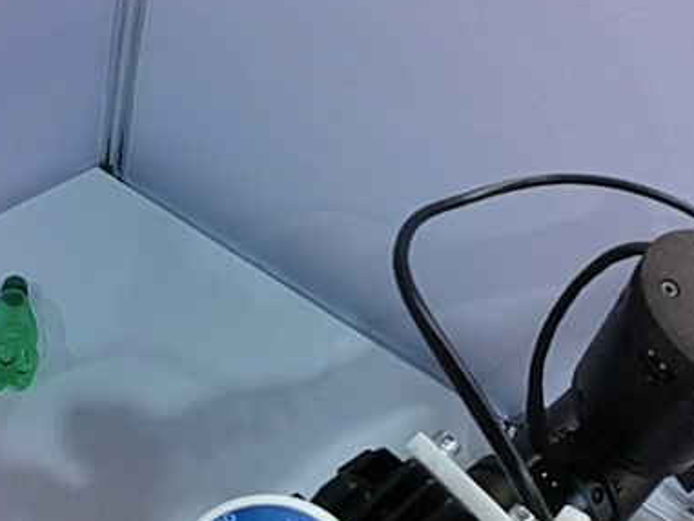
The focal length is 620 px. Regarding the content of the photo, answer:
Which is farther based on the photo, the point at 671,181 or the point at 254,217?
the point at 254,217

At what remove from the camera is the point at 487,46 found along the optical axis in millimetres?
615

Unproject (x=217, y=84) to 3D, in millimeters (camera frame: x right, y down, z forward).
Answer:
(-169, -235, 791)

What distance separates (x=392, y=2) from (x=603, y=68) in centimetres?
23.6

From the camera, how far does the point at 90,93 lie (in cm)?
81.6

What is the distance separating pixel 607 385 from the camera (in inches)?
6.97

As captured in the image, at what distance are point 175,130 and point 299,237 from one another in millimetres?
242

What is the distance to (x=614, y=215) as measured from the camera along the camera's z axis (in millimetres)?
627

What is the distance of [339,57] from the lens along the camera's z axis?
696mm

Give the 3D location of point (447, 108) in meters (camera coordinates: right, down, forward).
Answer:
(0.112, -0.167, 0.667)

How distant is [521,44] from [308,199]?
34.2cm

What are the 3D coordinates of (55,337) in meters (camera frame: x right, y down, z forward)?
(-0.320, 0.086, 0.627)

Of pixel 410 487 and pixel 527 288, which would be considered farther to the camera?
pixel 527 288

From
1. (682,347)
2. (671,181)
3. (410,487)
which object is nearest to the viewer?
(410,487)

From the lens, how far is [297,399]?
677 millimetres

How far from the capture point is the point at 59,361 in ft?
1.992

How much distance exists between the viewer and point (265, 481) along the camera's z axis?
584 mm

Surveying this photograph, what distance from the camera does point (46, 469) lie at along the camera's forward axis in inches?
20.07

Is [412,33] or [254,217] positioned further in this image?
[254,217]

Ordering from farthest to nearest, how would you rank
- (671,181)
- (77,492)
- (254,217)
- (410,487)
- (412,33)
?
(254,217) > (412,33) > (671,181) > (77,492) > (410,487)

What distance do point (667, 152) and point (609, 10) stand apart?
153mm

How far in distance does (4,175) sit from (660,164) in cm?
79.7

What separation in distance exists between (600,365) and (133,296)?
629 millimetres
